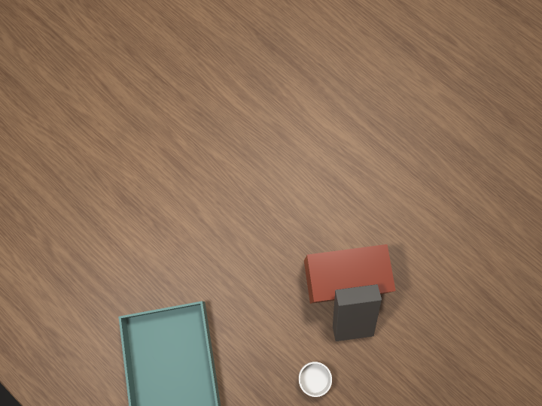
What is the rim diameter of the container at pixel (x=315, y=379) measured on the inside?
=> approximately 0.031 metres
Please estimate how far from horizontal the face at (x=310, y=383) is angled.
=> approximately 0°
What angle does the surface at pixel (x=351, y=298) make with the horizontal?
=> approximately 26°
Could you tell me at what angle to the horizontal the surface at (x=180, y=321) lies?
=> approximately 0°
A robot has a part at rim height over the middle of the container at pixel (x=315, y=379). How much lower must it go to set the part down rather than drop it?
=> approximately 0.015 metres
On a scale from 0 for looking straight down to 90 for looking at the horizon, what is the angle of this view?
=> approximately 13°
